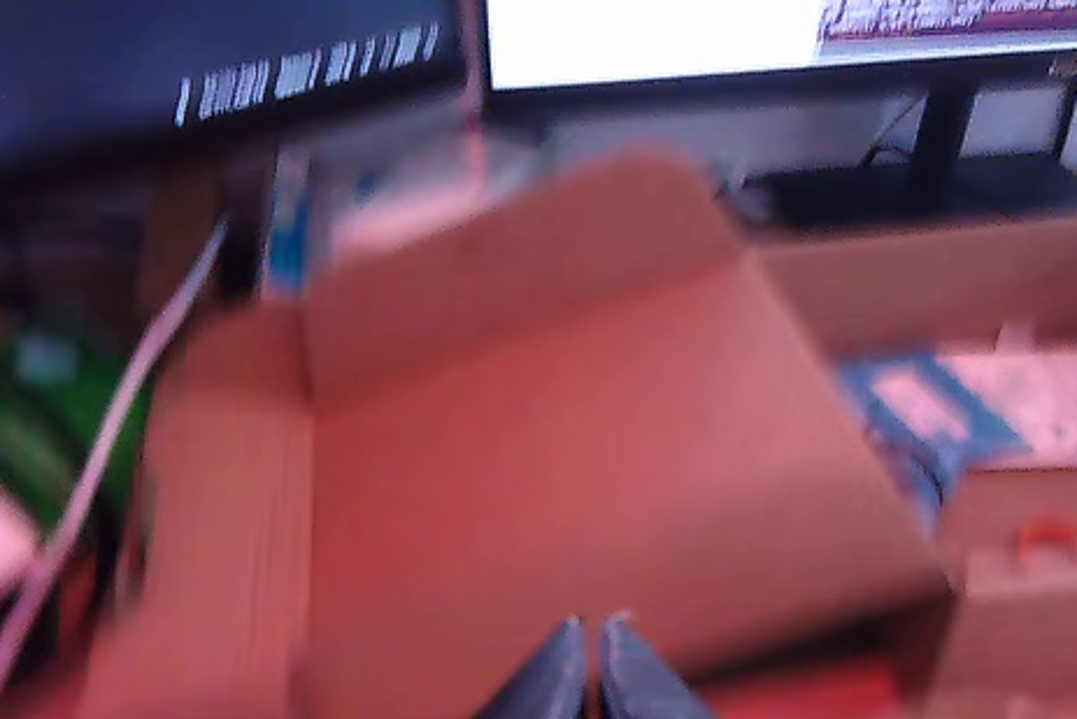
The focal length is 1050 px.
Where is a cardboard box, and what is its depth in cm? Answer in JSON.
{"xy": [543, 413], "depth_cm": 40.6}
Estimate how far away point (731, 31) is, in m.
0.457
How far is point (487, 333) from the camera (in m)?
0.456
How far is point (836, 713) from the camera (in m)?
0.342
